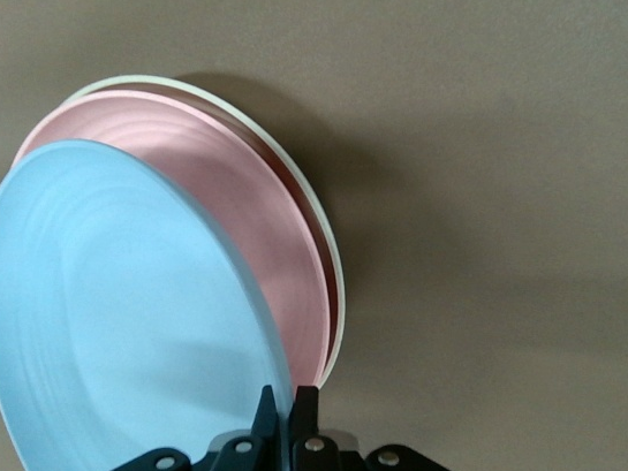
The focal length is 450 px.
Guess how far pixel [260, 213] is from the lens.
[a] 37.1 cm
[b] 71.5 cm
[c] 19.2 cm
[c]

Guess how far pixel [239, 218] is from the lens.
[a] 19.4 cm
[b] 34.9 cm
[a]

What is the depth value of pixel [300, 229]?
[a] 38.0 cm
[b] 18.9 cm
[b]

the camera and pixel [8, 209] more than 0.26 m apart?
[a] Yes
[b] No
[b]

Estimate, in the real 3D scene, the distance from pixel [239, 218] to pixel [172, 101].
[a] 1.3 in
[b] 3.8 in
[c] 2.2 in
[c]

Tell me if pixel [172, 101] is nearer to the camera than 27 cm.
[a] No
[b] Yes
[b]

